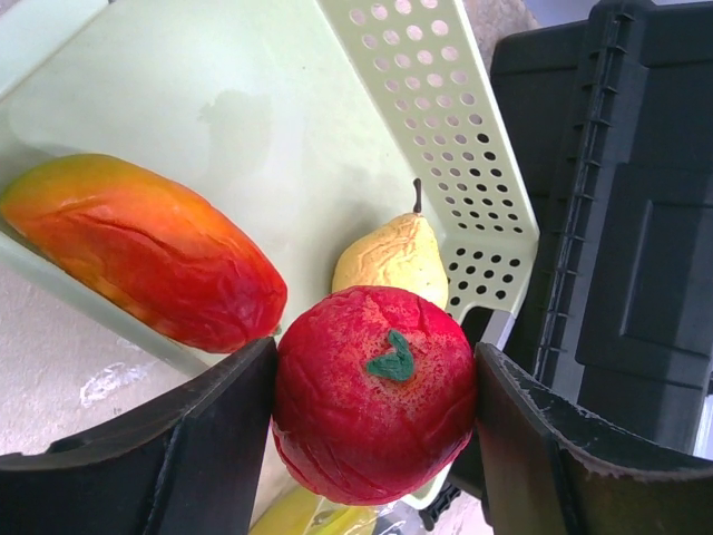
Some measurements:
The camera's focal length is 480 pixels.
(1) Is the red-orange mango at column 143, row 251 more than 0.3 m from where the picture was taken? Yes or no?
Solution: No.
(2) Tell me: the yellow pear at column 394, row 258 or the red apple at column 377, row 391, which is nearer the camera?
Solution: red apple
(3) If I'm looking through this camera, how far away is the spot at column 566, row 77? (Unit: m) Number only.
Solution: 0.364
(4) What's the 3D distance the green basket at column 121, row 78 to the yellow pear at column 394, row 258? (Unit: m) Number only.
Solution: 0.154
(5) Tell me: the green basket at column 121, row 78 or the spot at column 163, row 412, which is nearer the camera?
Solution: spot at column 163, row 412
(6) How far away does the spot at column 432, row 378 sit from the point where this was shot? (Unit: m) Number only.
Solution: 0.121
